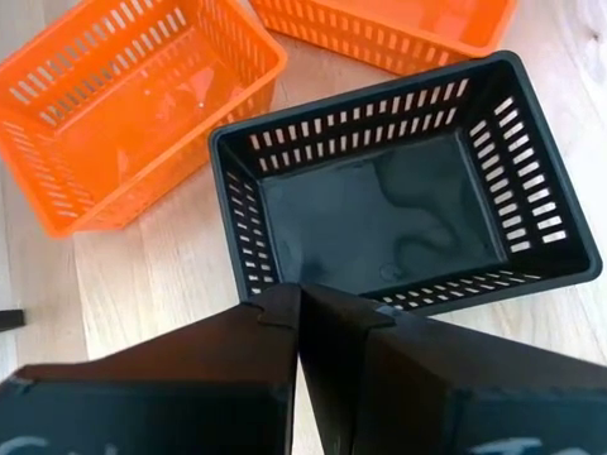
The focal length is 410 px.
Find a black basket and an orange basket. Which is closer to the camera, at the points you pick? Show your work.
Black basket: at (396, 194), depth: about 23.9 cm
Orange basket: at (100, 106), depth: about 28.5 cm
Depths: 23.9 < 28.5
Closer: black basket
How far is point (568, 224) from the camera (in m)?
0.18
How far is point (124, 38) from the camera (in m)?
0.26
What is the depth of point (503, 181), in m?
0.22
